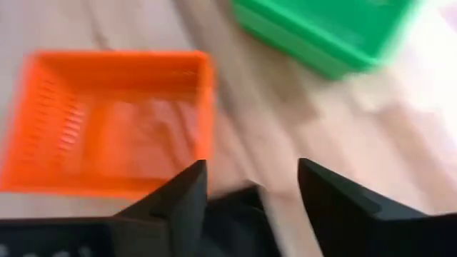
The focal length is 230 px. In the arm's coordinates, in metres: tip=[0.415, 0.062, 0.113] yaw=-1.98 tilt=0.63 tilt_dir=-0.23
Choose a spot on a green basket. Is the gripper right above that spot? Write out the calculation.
Green basket: at (364, 29)
Going straight down, the gripper lands at: (259, 179)
Gap right in the picture ≈ 0.118 m
Gap up in the picture ≈ 0.159 m
Picture right, in the arm's axes = (cos(yaw), sin(yaw)) = (cos(-1.98), sin(-1.98)) = (-0.398, -0.917)
Picture up, in the arm's axes = (-sin(yaw), cos(yaw)) = (0.917, -0.398)
Move = gap right × picture right + gap up × picture up = 0.118 × (-0.398, -0.917) + 0.159 × (0.917, -0.398) = (0.099, -0.171) m
Target = tip + move = (0.415, 0.062) + (0.099, -0.171) = (0.514, -0.109) m
Distance to move = √(0.099² + (-0.171)²) = 0.198 m
Lined up (within 0.02 m)? 0.198 ≥ 0.02, so no
